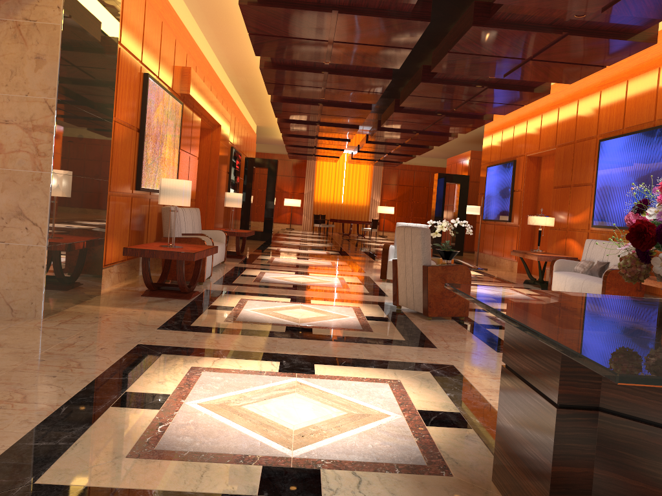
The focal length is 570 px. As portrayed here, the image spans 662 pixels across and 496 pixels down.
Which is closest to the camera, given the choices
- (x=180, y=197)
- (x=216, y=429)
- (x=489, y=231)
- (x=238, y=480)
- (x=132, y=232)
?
(x=238, y=480)

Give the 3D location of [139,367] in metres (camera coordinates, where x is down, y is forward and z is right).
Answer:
(0.88, 3.55, -1.19)

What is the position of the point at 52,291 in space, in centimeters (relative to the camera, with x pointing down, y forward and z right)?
(56, 479, -233)

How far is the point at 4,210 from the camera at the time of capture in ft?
15.2

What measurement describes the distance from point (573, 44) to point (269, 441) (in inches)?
244

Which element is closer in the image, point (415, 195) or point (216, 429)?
point (216, 429)

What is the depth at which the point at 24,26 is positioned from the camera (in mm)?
4589

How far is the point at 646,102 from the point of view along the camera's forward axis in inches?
326

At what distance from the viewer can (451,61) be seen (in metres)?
8.02

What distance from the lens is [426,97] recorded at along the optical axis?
1051 cm

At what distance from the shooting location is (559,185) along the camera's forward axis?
10.9 metres

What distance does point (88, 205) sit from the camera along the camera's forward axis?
5.46 metres

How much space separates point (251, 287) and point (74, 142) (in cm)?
311

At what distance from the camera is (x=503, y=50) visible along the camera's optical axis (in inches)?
288

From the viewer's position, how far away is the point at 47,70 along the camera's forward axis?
15.1ft

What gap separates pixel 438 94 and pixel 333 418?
323 inches

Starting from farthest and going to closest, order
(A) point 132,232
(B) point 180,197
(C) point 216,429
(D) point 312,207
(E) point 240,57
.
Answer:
(D) point 312,207 > (E) point 240,57 > (A) point 132,232 > (B) point 180,197 > (C) point 216,429

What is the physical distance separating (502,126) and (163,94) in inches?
373

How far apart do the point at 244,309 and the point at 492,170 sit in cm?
1059

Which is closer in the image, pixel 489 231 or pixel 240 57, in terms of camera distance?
pixel 240 57

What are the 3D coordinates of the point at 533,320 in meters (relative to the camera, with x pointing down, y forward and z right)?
(0.32, 1.93, 0.68)

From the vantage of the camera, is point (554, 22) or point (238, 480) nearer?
point (238, 480)

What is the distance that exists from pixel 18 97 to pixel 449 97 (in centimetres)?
749
